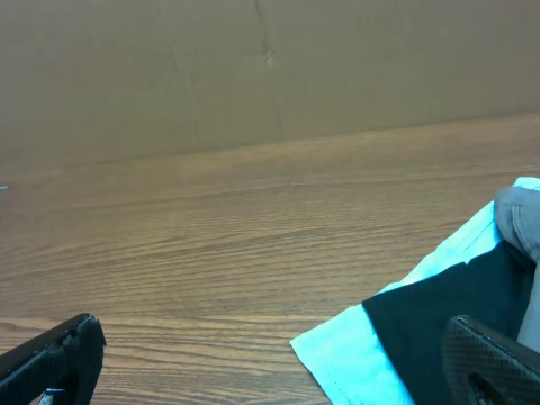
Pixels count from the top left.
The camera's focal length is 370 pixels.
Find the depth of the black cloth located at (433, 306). 0.279 meters
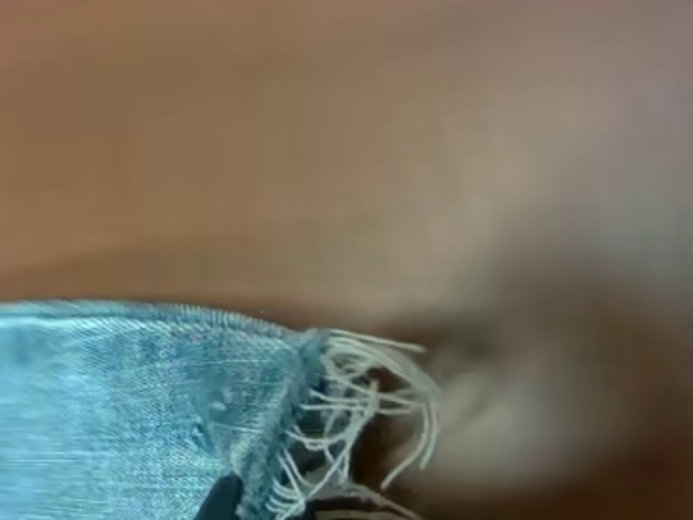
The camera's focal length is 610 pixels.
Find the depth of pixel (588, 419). 0.098 meters
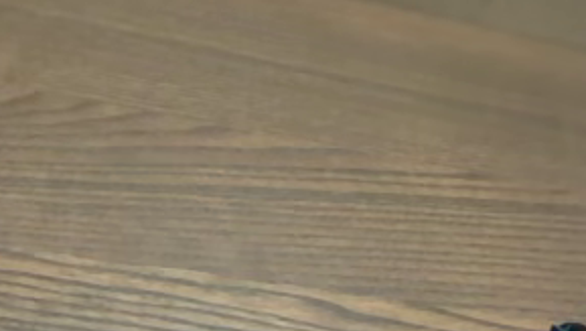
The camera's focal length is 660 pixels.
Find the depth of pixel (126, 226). 0.322 meters
